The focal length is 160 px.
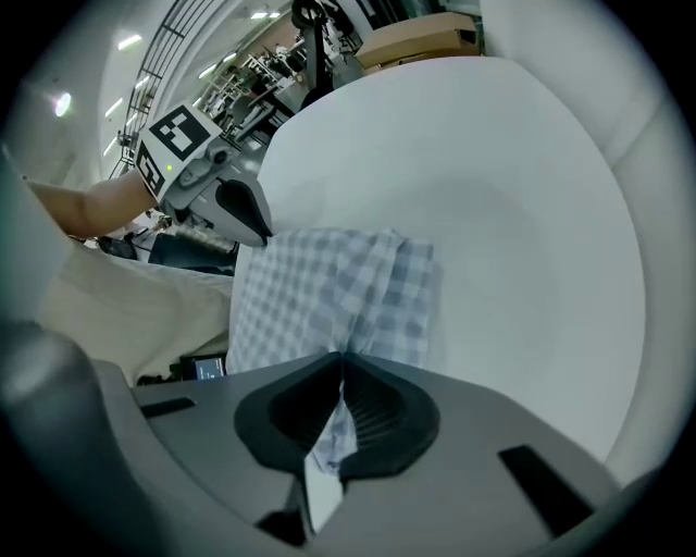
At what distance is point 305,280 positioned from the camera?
171 mm

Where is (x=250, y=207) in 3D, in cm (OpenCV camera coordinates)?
(-12.9, -9.2, 19.9)

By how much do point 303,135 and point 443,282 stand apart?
362 mm

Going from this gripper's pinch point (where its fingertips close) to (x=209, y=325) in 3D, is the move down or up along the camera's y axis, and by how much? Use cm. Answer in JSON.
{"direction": "down", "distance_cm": 7.7}

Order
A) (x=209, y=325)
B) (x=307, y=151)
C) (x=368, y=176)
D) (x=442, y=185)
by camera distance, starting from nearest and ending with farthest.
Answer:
1. (x=442, y=185)
2. (x=368, y=176)
3. (x=307, y=151)
4. (x=209, y=325)

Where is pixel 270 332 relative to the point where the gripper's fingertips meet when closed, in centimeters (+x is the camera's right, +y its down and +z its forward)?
(-8.2, 1.7, 7.4)

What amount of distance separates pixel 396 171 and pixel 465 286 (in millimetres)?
140

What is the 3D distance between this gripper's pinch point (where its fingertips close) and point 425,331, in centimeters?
7.6

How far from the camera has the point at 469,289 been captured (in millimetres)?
116

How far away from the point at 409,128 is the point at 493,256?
0.184 meters

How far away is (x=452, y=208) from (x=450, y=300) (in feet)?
0.278

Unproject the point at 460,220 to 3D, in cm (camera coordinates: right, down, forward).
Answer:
(10.4, -4.8, 12.6)

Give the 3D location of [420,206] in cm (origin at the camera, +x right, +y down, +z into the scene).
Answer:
(7.4, -6.6, 14.5)

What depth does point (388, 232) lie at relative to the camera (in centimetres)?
15.2

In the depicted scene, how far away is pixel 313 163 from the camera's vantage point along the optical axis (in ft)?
0.759

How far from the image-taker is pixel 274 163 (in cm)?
30.0

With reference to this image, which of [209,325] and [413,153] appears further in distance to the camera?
[209,325]

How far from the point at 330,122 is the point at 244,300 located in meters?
0.358

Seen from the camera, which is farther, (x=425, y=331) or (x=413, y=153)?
(x=413, y=153)

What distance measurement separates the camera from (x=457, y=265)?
0.403ft

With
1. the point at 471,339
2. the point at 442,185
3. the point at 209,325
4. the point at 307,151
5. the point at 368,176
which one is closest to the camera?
the point at 471,339

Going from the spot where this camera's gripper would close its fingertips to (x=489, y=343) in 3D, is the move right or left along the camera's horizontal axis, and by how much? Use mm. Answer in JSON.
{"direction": "right", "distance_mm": 124}

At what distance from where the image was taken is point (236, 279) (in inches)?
11.20

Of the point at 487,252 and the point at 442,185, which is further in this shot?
the point at 442,185

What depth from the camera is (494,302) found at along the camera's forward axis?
0.104 meters

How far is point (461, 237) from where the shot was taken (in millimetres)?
124

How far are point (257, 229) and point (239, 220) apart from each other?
0.088ft
